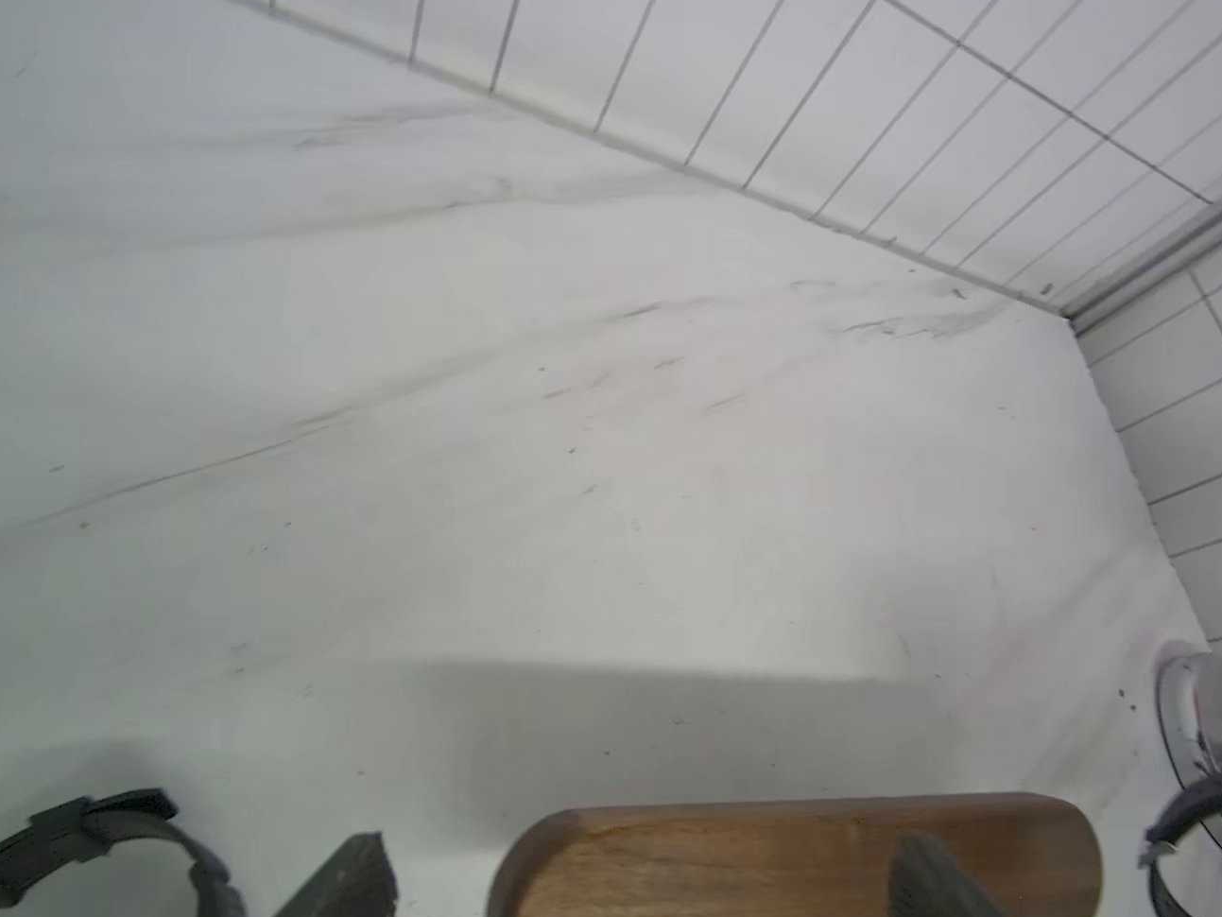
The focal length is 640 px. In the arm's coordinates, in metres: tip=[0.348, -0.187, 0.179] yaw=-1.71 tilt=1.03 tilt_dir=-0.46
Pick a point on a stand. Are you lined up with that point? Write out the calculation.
Stand: pixel (795, 904)
Spot straight below the gripper: (406, 859)
Offset right in the image ≈ 0.100 m
Offset up in the image ≈ -0.010 m
Image right, in the arm's axes = (cos(yaw), sin(yaw)) = (cos(-1.71), sin(-1.71)) = (-0.139, -0.990)
Image up, in the arm's axes = (-sin(yaw), cos(yaw)) = (0.990, -0.139)
Move = offset right · image right + offset up · image up = 0.100 · (-0.139, -0.990) + (-0.010) · (0.990, -0.139) = (-0.024, -0.098) m
Target = tip + move = (0.348, -0.187) + (-0.024, -0.098) = (0.324, -0.285) m
Distance to move = √((-0.024)² + (-0.098)²) = 0.101 m
Lined up (within 0.02 m)? 0.101 ≥ 0.02, so no
